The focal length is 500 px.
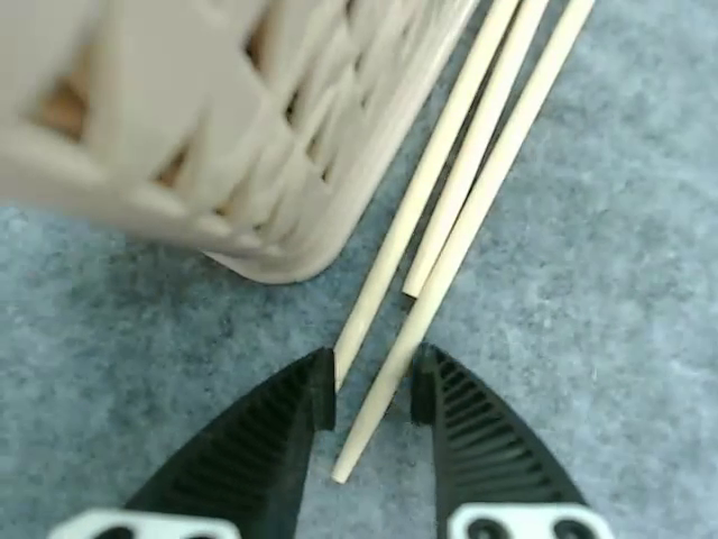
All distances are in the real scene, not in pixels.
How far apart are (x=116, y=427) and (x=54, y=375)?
2.3 cm

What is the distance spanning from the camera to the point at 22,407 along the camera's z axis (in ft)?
0.456

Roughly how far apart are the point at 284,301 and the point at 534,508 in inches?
3.23

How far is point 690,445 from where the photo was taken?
125 mm

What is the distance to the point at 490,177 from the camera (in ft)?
0.444

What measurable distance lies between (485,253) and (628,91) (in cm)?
5.8

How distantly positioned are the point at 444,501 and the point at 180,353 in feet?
0.291

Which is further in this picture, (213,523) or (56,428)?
(56,428)

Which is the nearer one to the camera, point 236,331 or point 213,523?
point 213,523

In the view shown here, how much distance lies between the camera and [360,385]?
0.135m

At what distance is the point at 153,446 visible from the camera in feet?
0.453

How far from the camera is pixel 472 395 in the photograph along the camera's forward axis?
0.352 feet

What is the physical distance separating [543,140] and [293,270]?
0.076 metres

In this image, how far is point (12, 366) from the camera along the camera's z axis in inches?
5.51

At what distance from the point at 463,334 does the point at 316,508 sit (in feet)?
0.192

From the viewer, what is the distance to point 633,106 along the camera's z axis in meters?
0.135

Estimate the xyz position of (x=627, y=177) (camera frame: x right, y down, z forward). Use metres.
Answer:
(0.067, -0.024, 0.134)

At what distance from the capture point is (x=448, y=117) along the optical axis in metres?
0.137

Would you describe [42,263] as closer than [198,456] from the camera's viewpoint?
No

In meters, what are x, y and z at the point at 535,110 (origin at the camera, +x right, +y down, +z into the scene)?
(0.044, -0.043, 0.136)

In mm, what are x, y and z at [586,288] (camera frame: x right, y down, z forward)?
(55, 5, 132)
